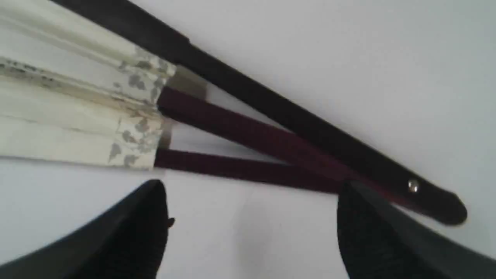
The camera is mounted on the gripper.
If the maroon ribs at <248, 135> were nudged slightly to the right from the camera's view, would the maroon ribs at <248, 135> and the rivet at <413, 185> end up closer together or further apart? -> closer together
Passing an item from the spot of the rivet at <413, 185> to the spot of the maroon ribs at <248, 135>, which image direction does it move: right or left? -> left
